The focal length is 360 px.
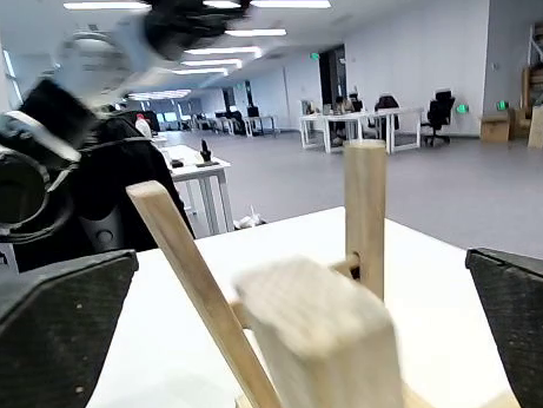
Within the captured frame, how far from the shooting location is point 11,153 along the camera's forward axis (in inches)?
13.49

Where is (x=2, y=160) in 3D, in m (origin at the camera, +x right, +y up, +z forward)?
(-0.233, 0.036, 0.332)

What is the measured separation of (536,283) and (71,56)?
41.3 cm

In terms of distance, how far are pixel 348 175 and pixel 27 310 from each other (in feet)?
0.645

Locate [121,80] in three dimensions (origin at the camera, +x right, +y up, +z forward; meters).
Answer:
(-0.145, 0.118, 0.374)

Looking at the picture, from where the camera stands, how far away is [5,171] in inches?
13.07

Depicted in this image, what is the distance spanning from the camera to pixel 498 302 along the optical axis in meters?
0.080

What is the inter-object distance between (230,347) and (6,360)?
0.183 m

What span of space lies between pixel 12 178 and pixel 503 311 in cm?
38.4

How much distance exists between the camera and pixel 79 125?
0.382 meters

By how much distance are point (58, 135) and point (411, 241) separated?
57.1cm

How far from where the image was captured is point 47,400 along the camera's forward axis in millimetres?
64

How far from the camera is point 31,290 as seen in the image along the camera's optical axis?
0.212ft

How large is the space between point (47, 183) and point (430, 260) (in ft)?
1.772

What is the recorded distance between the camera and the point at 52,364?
2.59 inches

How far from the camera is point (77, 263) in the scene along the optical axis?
8.1cm

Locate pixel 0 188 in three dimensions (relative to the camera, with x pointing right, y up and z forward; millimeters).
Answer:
(-236, 12, 331)

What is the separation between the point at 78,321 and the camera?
75 millimetres
